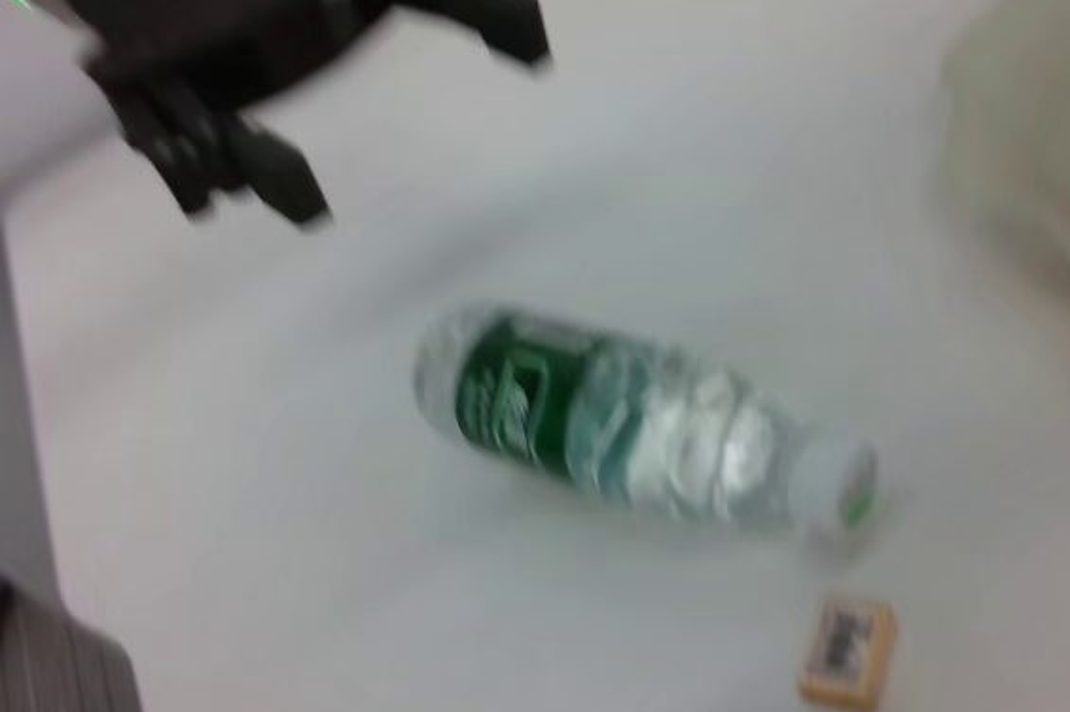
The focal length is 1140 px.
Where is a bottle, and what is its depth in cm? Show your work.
Pixel: (625, 425)
Endpoints: (623, 503), (669, 345)
Apparent span = √((669 − 623)² + (503 − 345)²) = 165 px
Real span ≈ 5.7 cm
Distance from the camera = focal length × real span / apparent span = 1140 × 5.7 / 165 = 39.4 cm
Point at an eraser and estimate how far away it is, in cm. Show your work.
Pixel: (845, 656)
Endpoints: (835, 707), (863, 599)
Apparent span = √((863 − 835)² + (707 − 599)²) = 112 px
Real span ≈ 3.4 cm
Distance from the camera = focal length × real span / apparent span = 1140 × 3.4 / 112 = 34.6 cm
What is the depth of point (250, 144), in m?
0.349
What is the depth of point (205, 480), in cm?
51.7
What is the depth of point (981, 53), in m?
0.451
